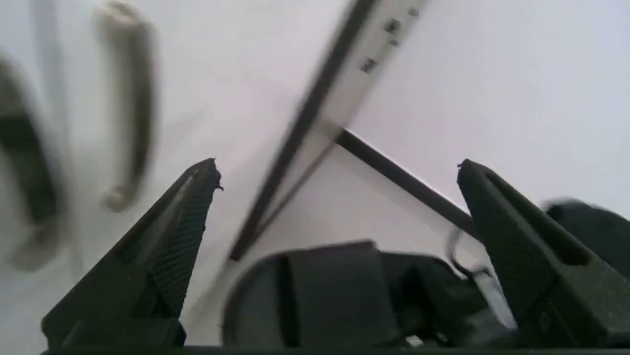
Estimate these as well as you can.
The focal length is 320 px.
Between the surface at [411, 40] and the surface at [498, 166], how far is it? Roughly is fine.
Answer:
60 cm
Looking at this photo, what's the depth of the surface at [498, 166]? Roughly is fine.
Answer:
128 cm
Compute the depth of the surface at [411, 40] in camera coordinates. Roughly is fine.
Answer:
114 cm
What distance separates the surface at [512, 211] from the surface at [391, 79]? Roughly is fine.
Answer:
124 cm
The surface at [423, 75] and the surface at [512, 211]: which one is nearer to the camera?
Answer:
the surface at [512, 211]
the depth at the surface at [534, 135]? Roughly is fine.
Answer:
119 cm
